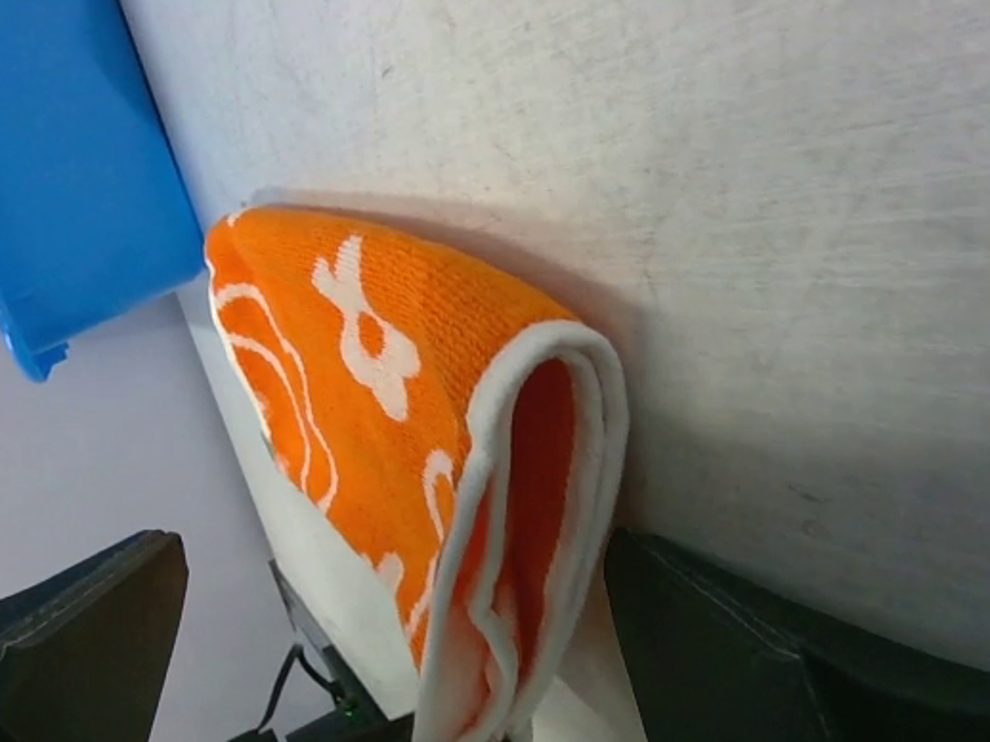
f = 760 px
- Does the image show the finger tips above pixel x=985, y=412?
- No.
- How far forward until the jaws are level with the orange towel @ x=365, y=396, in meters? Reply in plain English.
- 0.066 m or so.
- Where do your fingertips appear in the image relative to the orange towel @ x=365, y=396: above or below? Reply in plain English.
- The fingertips appear below the orange towel @ x=365, y=396 in the image.
